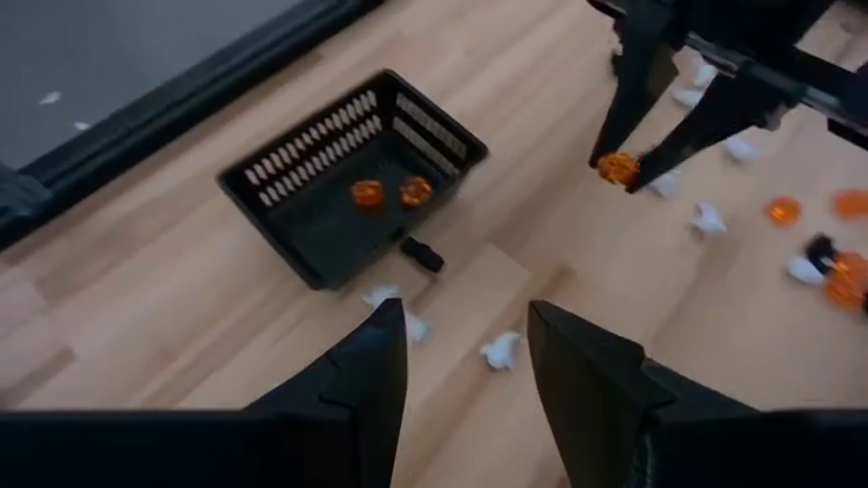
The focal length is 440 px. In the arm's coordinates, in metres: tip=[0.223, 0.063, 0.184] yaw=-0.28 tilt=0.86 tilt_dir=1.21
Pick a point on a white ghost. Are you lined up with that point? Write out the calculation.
White ghost: pixel (498, 351)
Spot straight below the gripper: (427, 427)
Gap right in the image: about 0.047 m
Gap up in the image: about 0.047 m
Image right, in the arm's axes = (cos(yaw), sin(yaw)) = (cos(-0.28), sin(-0.28)) = (0.961, -0.276)
Image up, in the arm's axes = (-sin(yaw), cos(yaw)) = (0.276, 0.961)
Move = gap right * image right + gap up * image up = 0.047 * (0.961, -0.276) + 0.047 * (0.276, 0.961) = (0.058, 0.032) m
Goal = tip + move = (0.223, 0.063) + (0.058, 0.032) = (0.281, 0.095) m
Length of the move = sqrt(0.058^2 + 0.032^2) = 0.066 m
Lined up (within 0.02 m)? 0.066 >= 0.02, so no
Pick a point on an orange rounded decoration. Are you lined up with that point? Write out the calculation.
Orange rounded decoration: pixel (616, 164)
Spot straight below the gripper: (427, 427)
Gap right in the image: about 0.099 m
Gap up in the image: about 0.125 m
Image right, in the arm's axes = (cos(yaw), sin(yaw)) = (cos(-0.28), sin(-0.28)) = (0.961, -0.276)
Image up, in the arm's axes = (-sin(yaw), cos(yaw)) = (0.276, 0.961)
Move = gap right * image right + gap up * image up = 0.099 * (0.961, -0.276) + 0.125 * (0.276, 0.961) = (0.130, 0.093) m
Goal = tip + move = (0.223, 0.063) + (0.130, 0.093) = (0.353, 0.156) m
Length of the move = sqrt(0.130^2 + 0.093^2) = 0.160 m
Lined up (within 0.02 m)? 0.160 >= 0.02, so no
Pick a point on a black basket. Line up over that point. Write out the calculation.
Black basket: pixel (381, 136)
Spot straight below the gripper: (427, 427)
Gap right in the image: about -0.042 m
Gap up in the image: about 0.229 m
Image right, in the arm's axes = (cos(yaw), sin(yaw)) = (cos(-0.28), sin(-0.28)) = (0.961, -0.276)
Image up, in the arm's axes = (-sin(yaw), cos(yaw)) = (0.276, 0.961)
Move = gap right * image right + gap up * image up = -0.042 * (0.961, -0.276) + 0.229 * (0.276, 0.961) = (0.023, 0.232) m
Goal = tip + move = (0.223, 0.063) + (0.023, 0.232) = (0.246, 0.295) m
Length of the move = sqrt(0.023^2 + 0.232^2) = 0.233 m
Lined up before moving (within 0.02 m)? 0.233 >= 0.02, so no
